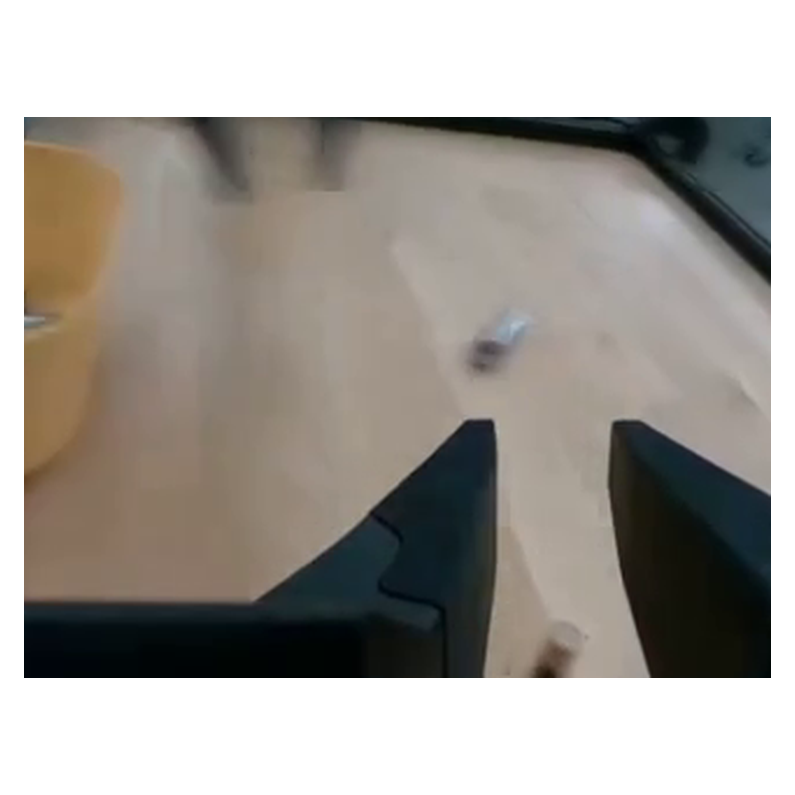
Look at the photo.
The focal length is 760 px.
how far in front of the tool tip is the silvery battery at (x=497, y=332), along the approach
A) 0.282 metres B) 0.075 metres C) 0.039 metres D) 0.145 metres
A
